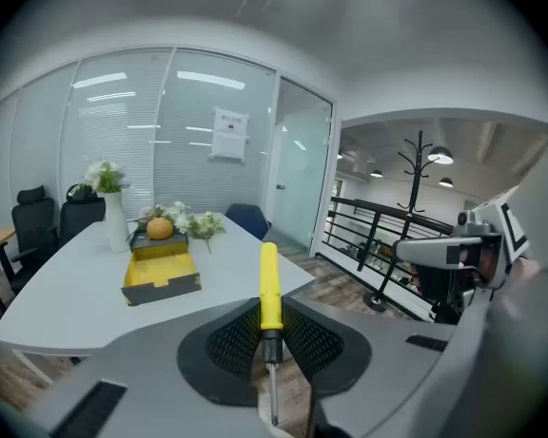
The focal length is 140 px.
**From the camera's point of view, is the point at [225, 178] more than 2 m away? Write 1 for yes and 0 for no.**
0

**What's the depth of the screwdriver in this frame (metres)?**
around 0.11 m

**Give a pixel on any container, and its distance along the optical axis in metres.**
[160, 276], 0.34 m

**What distance separates the point at [313, 220] from the point at [296, 240] (metres)?**
around 0.51 m

